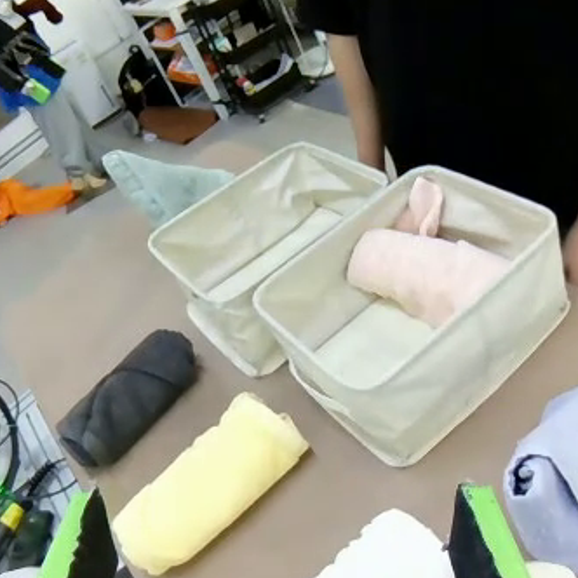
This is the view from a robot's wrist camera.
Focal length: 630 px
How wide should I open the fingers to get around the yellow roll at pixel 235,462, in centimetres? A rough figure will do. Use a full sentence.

The yellow roll at pixel 235,462 is approximately 9 cm in width.

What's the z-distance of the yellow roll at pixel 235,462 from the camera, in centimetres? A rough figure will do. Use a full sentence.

The depth of the yellow roll at pixel 235,462 is 63 cm.

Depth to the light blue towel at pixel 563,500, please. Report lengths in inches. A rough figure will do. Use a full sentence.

From the viewpoint of this photo, the light blue towel at pixel 563,500 is 17 in away.

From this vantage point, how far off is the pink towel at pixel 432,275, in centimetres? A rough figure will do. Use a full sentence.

The pink towel at pixel 432,275 has a depth from the camera of 62 cm.

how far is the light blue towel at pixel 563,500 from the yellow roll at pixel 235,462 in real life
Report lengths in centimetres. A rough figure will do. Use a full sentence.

The actual distance between the yellow roll at pixel 235,462 and the light blue towel at pixel 563,500 is close to 33 cm.

